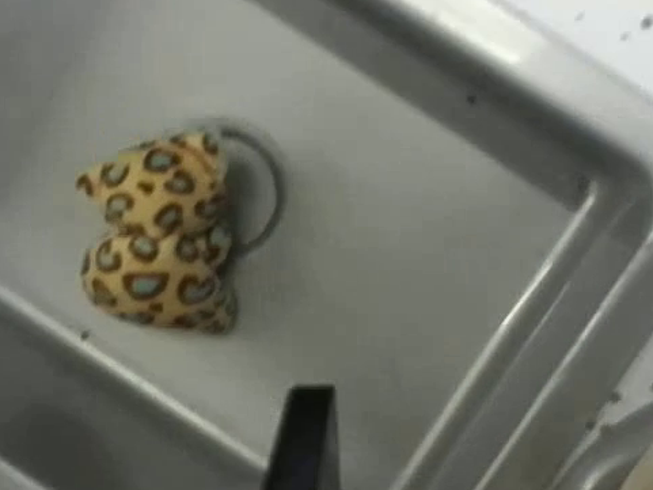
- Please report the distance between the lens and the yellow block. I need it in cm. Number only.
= no yellow block visible
- which of the leopard-print toy and the surface at column 547, row 18 does the camera see from farther away
= leopard-print toy
- What depth does the camera see the surface at column 212, row 11 at? I need it in cm. Number only.
= 33.8
